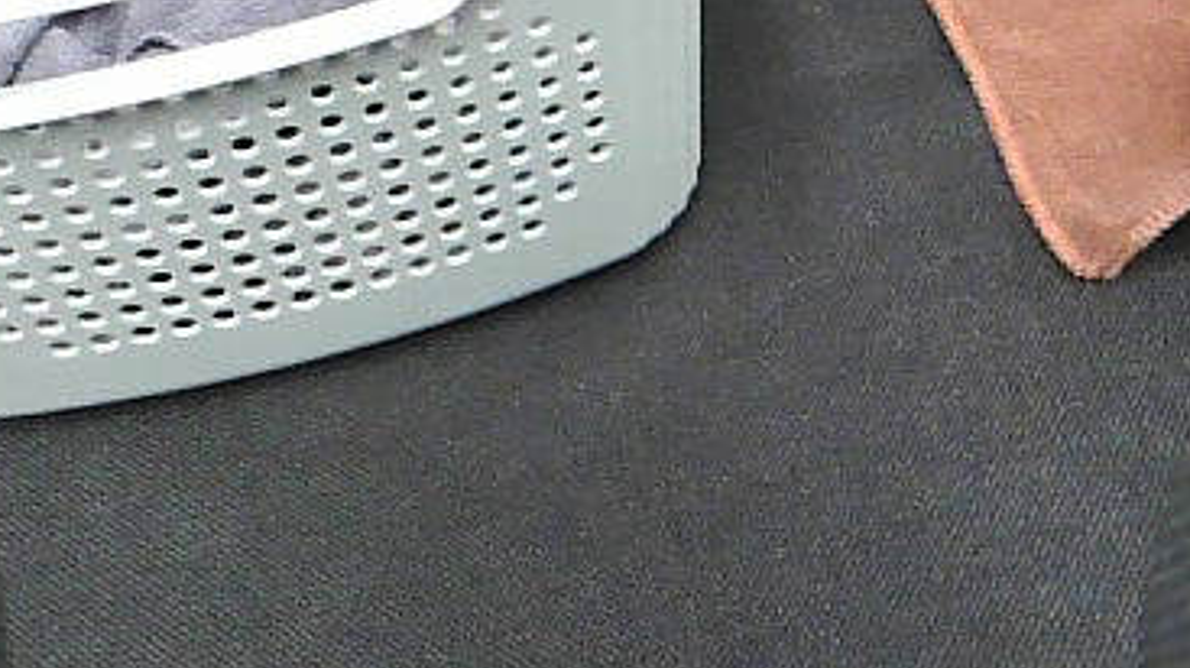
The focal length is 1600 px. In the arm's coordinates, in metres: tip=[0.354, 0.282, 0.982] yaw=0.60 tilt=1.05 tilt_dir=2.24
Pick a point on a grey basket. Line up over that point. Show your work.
Grey basket: at (251, 160)
Going straight down, the gripper lands: below the picture
Gap right in the picture ≈ -0.087 m
Gap up in the picture ≈ 0.179 m
Picture right, in the arm's axes = (cos(yaw), sin(yaw)) = (cos(0.60), sin(0.60)) = (0.825, 0.565)
Picture up, in the arm's axes = (-sin(yaw), cos(yaw)) = (-0.565, 0.825)
Move = gap right × picture right + gap up × picture up = -0.087 × (0.825, 0.565) + 0.179 × (-0.565, 0.825) = (-0.173, 0.099) m
Goal = tip + move = (0.354, 0.282) + (-0.173, 0.099) = (0.181, 0.381) m
Length of the move = √((-0.173)² + 0.099²) = 0.199 m
Lined up already (within 0.02 m)? 0.199 ≥ 0.02, so no
